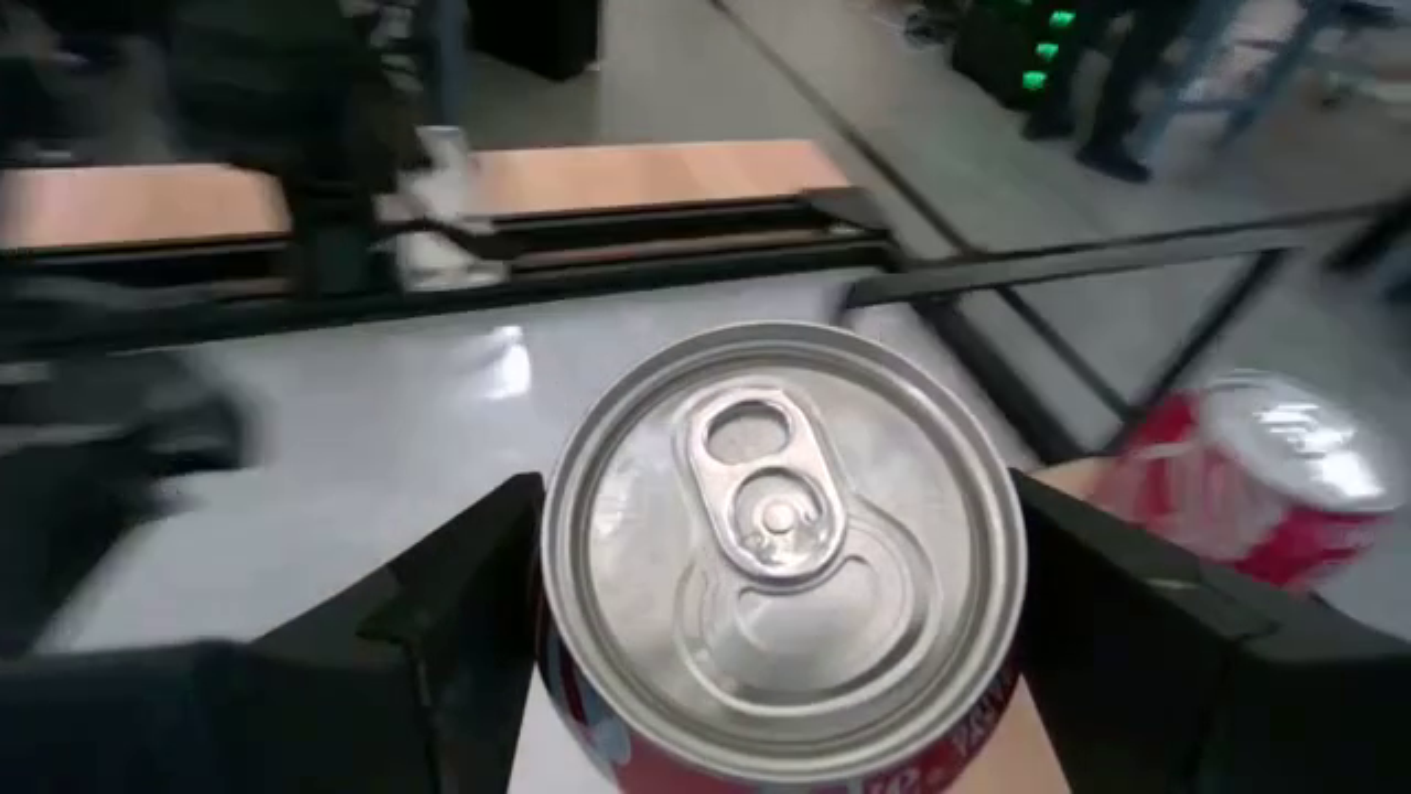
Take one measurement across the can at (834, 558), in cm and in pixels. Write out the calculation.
Real size ≈ 5.6 cm
Edge pixels: (541, 558), (1024, 558)
Apparent size = 1024 - 541 = 483 px
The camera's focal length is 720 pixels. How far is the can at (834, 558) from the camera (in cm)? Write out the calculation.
Depth = focal length * real size / apparent size = 720 * 5.6 / 483 = 8.3 cm
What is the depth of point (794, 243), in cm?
52.1
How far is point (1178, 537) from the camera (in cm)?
21.8
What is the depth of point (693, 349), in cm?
9.5
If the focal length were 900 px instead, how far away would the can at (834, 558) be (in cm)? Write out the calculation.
Depth = focal length * real size / apparent size = 900 * 5.6 / 483 = 10.4 cm
